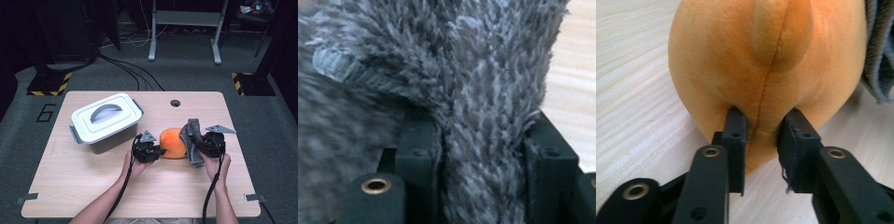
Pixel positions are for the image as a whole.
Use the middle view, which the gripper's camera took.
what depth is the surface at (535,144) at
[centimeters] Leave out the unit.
7.9
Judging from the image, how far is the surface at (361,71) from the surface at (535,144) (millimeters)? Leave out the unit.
44
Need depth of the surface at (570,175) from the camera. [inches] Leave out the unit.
3.0
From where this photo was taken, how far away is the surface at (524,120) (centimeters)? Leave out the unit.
8.4
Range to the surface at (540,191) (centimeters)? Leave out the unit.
7.6
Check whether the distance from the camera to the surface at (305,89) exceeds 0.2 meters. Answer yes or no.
no
